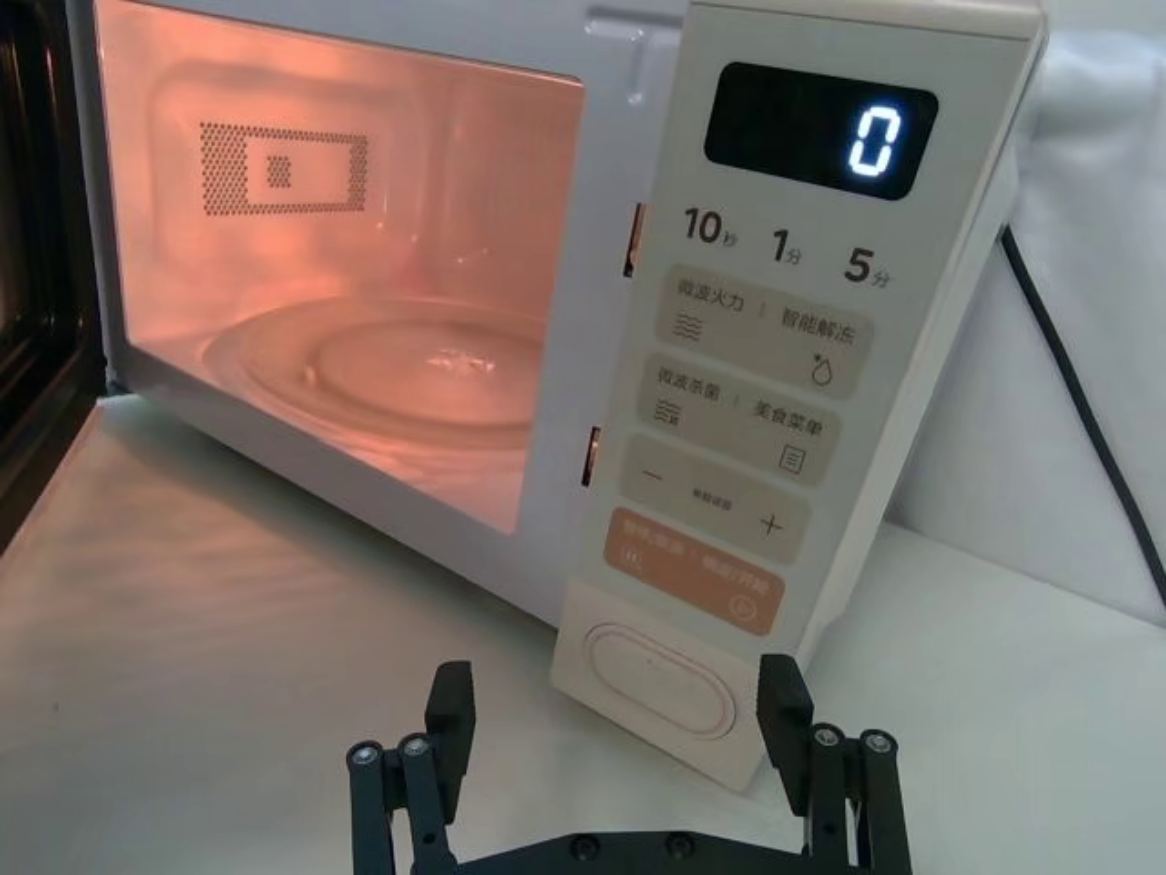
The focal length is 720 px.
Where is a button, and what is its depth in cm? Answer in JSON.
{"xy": [642, 669], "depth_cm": 24.8}
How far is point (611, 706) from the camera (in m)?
0.261
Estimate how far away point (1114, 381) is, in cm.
40.4
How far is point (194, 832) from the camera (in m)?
0.211
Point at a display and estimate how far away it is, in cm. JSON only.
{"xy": [831, 132], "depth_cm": 17.1}
